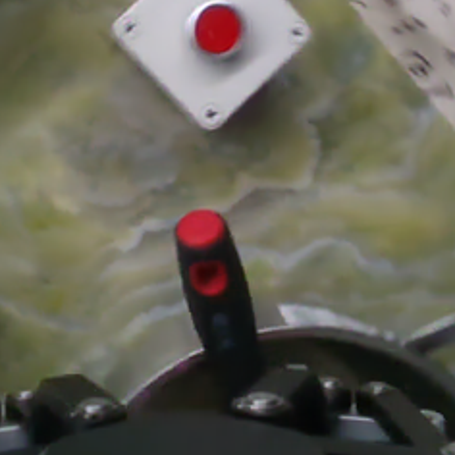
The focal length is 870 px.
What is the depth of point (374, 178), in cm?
53.6
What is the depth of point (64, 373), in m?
0.523
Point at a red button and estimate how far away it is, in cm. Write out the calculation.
Location: (216, 24)
Opposite edges: (218, 4), (218, 54)
Size in pixels = 54 - 4 = 50 px
Actual size ≈ 2.4 cm
Distance = focal length × actual size / size in pixels = 870 × 2.4 / 50 = 41.8 cm
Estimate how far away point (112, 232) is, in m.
0.519
